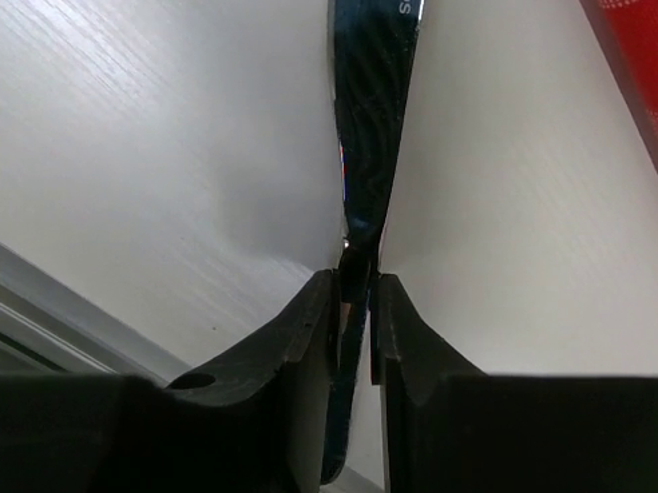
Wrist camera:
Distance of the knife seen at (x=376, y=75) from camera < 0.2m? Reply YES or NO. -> YES.
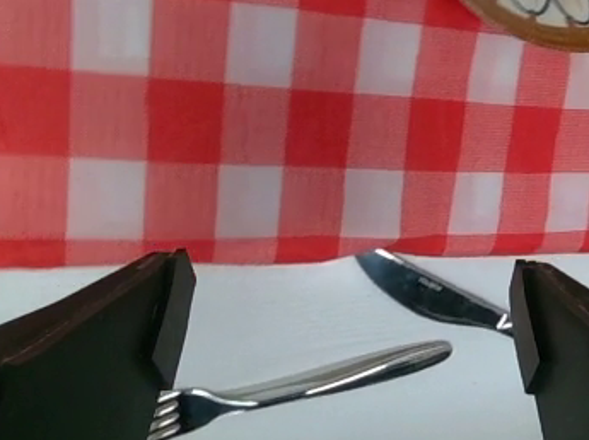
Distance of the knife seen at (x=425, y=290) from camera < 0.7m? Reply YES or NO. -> YES.
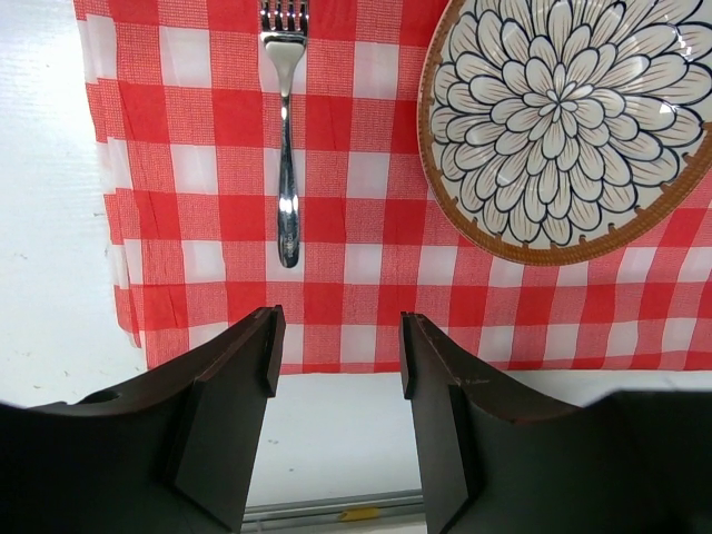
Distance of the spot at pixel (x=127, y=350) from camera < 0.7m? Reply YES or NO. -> YES.
